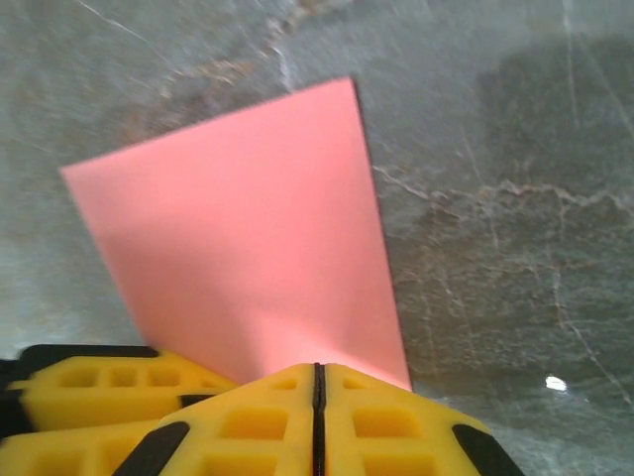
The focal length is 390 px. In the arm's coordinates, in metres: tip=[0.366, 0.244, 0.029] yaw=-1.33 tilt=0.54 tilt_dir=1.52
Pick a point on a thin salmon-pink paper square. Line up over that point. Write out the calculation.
Thin salmon-pink paper square: at (234, 225)
Spot straight below the gripper: (343, 356)
Gap right in the image ≈ -0.033 m
Gap up in the image ≈ 0.032 m
Image right, in the arm's axes = (cos(yaw), sin(yaw)) = (cos(-1.33), sin(-1.33)) = (0.238, -0.971)
Image up, in the arm's axes = (-sin(yaw), cos(yaw)) = (0.971, 0.238)
Move = gap right · image right + gap up · image up = -0.033 · (0.238, -0.971) + 0.032 · (0.971, 0.238) = (0.023, 0.040) m
Goal = tip + move = (0.366, 0.244) + (0.023, 0.040) = (0.389, 0.284) m
Length of the move = √(0.023² + 0.040²) = 0.046 m
Lined up before the move (within 0.02 m)? 0.046 ≥ 0.02, so no
